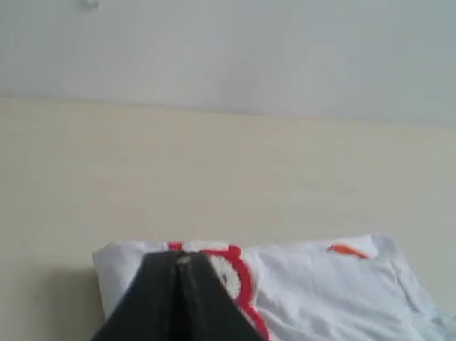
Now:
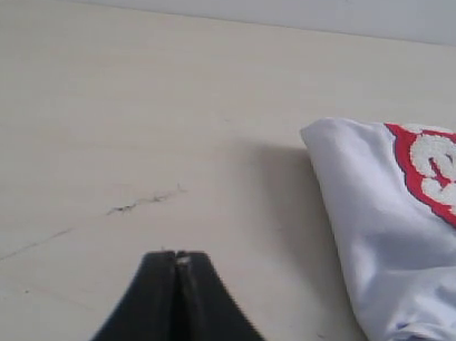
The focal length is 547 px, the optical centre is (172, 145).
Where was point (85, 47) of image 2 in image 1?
out of view
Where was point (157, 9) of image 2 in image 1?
out of view
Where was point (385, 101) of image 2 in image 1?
[179, 197]
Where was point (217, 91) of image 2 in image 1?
[11, 205]
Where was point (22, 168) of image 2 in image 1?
out of view
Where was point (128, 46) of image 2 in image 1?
out of view
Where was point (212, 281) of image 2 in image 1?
on the gripper
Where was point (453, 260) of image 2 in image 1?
out of view
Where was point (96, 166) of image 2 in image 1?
out of view
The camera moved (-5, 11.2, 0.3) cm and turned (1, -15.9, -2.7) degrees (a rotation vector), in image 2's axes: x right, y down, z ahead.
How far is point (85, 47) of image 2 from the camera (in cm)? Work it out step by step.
Same point in image 1: out of view, so can't triangulate
Depth by eye ≈ 56.3 cm
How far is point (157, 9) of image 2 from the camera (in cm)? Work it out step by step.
Same point in image 1: out of view, so can't triangulate
Depth by eye ≈ 65.8 cm
